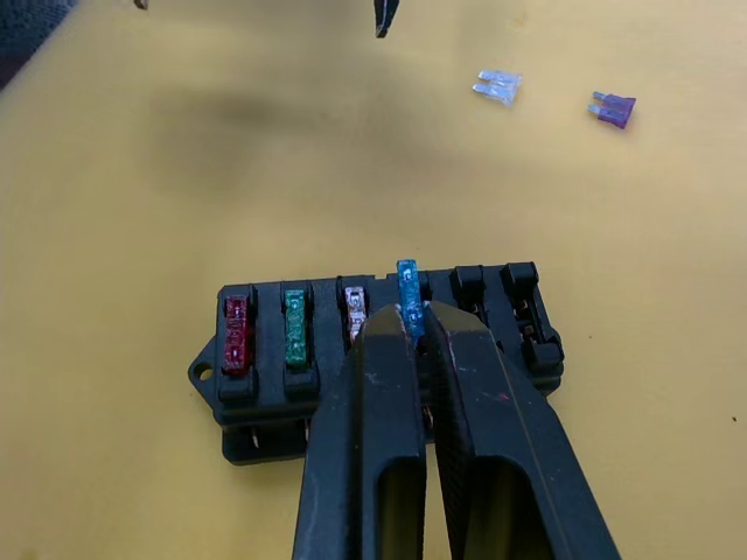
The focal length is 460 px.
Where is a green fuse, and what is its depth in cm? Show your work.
Pixel: (297, 329)
Edge pixels: (297, 289), (297, 368)
Size in pixels = 368 - 289 = 79 px
Actual size ≈ 2.2 cm
Distance from the camera = focal length · actual size / size in pixels = 460 · 2.2 / 79 = 12.8 cm
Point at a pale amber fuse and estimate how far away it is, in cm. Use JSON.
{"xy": [353, 315], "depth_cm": 12.5}
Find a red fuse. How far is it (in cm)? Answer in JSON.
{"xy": [237, 329], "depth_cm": 11.9}
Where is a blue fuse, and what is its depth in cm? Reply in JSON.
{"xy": [407, 289], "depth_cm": 10.9}
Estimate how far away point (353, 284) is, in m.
0.130
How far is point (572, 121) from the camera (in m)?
0.196
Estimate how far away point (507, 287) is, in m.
0.133
